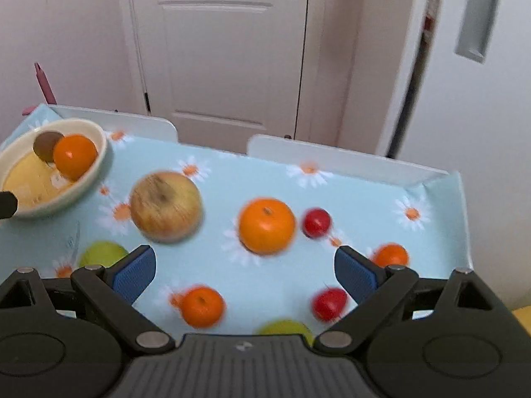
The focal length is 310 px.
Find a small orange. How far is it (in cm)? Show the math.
Location: (267, 225)
Edge pixels: (238, 226), (295, 226)
Size in pixels = 295 - 238 = 57 px
Real size ≈ 5.6 cm
Depth = focal length · real size / size in pixels = 310 · 5.6 / 57 = 30.5 cm
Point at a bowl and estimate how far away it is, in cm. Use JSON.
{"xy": [19, 148], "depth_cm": 40.6}
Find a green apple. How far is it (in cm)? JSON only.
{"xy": [105, 253], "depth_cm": 25.1}
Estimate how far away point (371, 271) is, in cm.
9.9
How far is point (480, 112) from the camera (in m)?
0.34
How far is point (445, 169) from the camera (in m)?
0.42
